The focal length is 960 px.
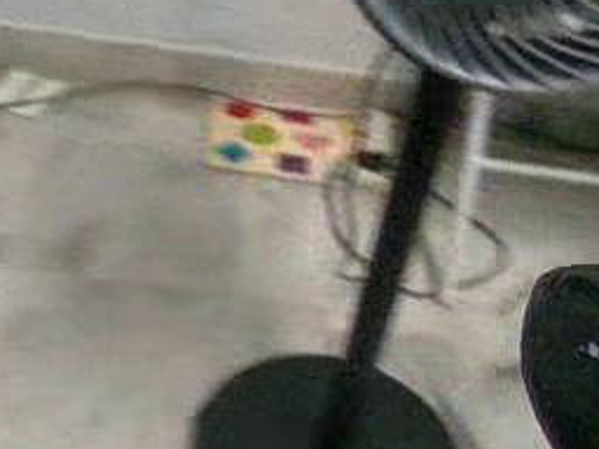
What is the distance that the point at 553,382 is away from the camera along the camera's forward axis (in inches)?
3.97

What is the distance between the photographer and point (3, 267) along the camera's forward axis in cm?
113.8

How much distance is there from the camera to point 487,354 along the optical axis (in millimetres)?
1192

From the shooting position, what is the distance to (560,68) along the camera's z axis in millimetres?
592

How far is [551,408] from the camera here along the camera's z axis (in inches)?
3.98

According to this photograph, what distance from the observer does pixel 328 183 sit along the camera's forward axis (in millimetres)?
1379

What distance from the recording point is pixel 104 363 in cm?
105.9

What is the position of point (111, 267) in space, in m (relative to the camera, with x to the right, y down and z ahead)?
(-0.236, 0.055, 1.173)

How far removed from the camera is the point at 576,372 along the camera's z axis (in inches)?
3.78

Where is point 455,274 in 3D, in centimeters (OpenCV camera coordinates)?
(19.2, 6.4, 123.9)

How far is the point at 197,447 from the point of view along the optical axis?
989 mm

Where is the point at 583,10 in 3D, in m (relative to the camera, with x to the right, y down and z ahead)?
(0.162, -0.124, 0.579)
